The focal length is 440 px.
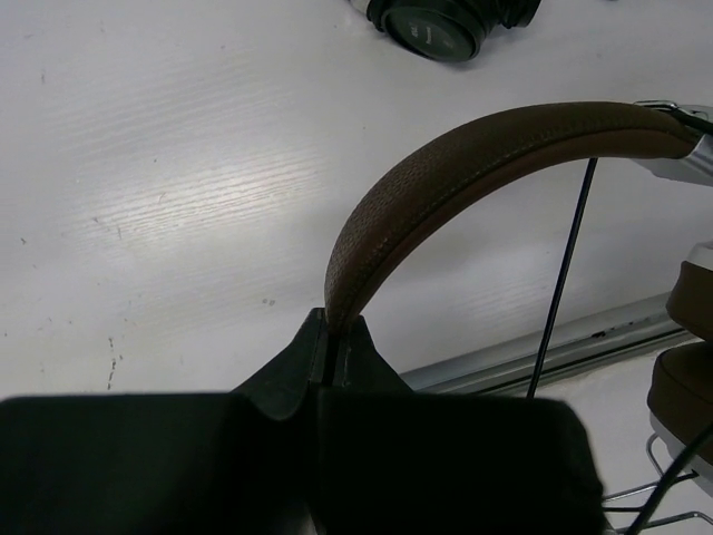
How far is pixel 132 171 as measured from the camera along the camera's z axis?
0.30 m

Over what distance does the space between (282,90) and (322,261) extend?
0.12 meters

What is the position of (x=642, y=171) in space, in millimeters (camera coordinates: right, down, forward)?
(224, -79, 339)

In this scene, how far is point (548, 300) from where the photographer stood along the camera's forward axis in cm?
34.7

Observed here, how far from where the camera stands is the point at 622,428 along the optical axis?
0.36 meters

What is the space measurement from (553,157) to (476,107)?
238 millimetres

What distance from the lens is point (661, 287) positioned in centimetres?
35.5

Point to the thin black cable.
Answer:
(563, 279)

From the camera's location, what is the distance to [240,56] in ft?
0.98

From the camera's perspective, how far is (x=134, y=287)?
0.31m

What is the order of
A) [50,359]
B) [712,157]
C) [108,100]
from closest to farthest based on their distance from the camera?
[712,157] → [108,100] → [50,359]

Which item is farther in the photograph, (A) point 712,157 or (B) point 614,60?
(B) point 614,60

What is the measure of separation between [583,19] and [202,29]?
0.27m

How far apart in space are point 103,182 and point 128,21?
0.11m

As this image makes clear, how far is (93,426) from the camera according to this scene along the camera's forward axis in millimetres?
33

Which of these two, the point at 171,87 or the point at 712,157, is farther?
the point at 171,87

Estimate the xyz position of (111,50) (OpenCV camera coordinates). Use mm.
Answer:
(-163, -147, 289)

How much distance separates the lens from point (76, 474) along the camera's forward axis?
3.1 centimetres
